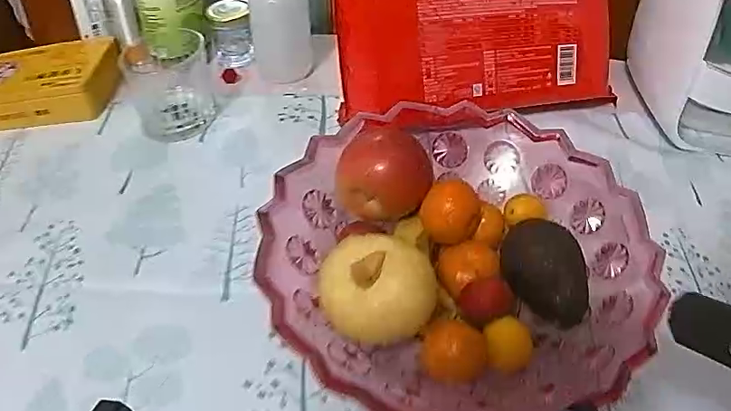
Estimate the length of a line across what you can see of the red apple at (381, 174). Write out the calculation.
True size ≈ 6.8 cm
Opposite edges: (335, 174), (433, 174)
Size in the image = 433 - 335 = 98 px
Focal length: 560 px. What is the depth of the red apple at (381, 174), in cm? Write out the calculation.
Distance = focal length × true size / size in the image = 560 × 6.8 / 98 = 38.9 cm
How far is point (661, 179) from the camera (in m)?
0.477
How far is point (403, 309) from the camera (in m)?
0.316
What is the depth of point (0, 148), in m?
0.535
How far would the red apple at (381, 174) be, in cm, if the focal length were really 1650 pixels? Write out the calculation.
Distance = focal length × true size / size in the image = 1650 × 6.8 / 98 = 114.5 cm
